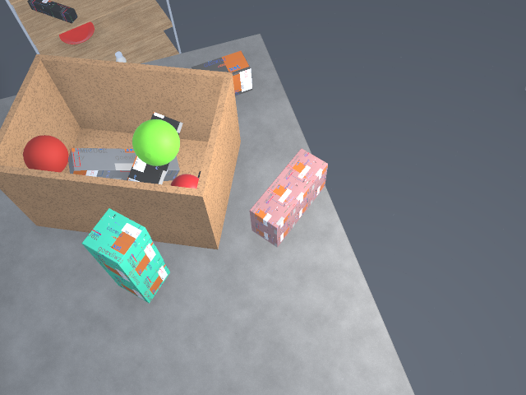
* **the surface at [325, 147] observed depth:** 2148 mm
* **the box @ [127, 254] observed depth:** 792 mm
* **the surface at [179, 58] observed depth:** 1250 mm
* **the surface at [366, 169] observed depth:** 2092 mm
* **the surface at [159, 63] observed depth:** 1243 mm
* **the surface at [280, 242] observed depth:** 1002 mm
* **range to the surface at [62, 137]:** 1078 mm
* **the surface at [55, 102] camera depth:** 1036 mm
